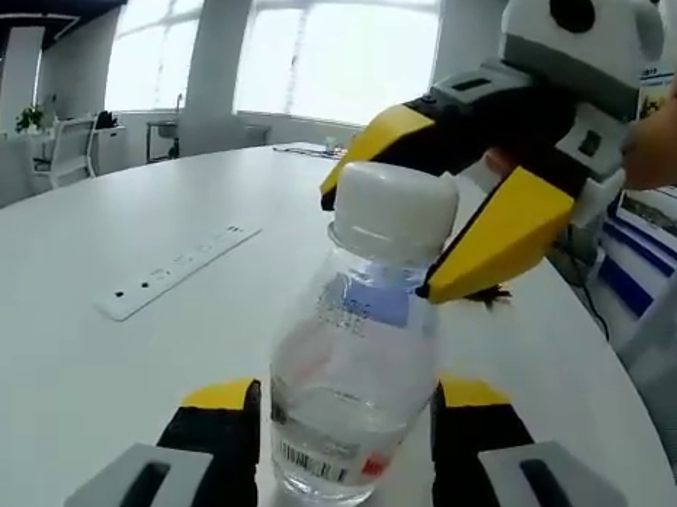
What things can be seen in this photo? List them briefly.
Bottle, table, grippers, power strip, chair, plant, windows

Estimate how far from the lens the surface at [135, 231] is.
40.2 cm.

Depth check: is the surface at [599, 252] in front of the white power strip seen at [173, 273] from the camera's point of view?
No.

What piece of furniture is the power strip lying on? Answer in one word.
Table

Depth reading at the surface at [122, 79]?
275.9 cm.

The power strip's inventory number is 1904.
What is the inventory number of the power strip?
1904

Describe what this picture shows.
Yellow-tipped grippers are around a clear plastic bottle with a white cap in a bright room with large windows.

